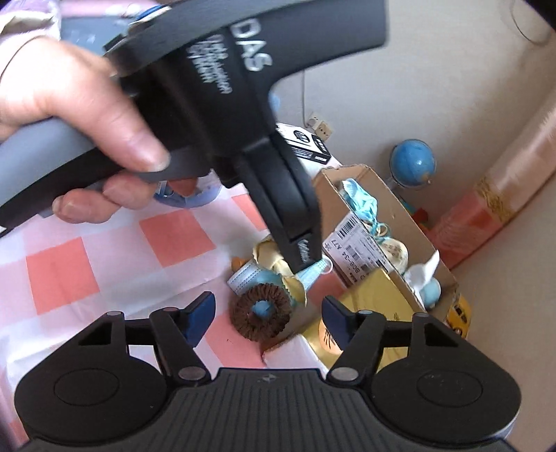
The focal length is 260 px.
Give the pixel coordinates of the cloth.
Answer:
(275,259)

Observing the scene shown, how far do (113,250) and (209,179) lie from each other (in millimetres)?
112

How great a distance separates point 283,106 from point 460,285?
1343 millimetres

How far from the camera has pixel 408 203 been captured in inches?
45.16

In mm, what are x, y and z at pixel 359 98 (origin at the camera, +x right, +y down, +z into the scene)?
(453, -713, 1126)

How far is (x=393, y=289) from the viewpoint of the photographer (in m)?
0.23

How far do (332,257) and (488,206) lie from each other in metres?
0.68

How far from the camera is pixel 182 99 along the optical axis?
2.46 inches

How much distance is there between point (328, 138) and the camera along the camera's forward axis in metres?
1.32

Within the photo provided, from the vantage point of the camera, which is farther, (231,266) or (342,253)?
(342,253)

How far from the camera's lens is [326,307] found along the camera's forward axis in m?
0.12

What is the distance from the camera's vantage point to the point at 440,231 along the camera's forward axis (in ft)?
2.41

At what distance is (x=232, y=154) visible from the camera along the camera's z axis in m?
0.08

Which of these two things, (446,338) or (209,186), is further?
(209,186)

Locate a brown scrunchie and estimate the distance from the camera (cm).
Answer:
[261, 315], 19.6 cm

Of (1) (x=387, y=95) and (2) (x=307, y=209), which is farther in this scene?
(1) (x=387, y=95)

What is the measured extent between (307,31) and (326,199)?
233mm

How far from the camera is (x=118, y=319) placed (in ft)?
0.25

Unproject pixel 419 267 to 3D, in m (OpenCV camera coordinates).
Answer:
(0.171, 0.033, 0.263)
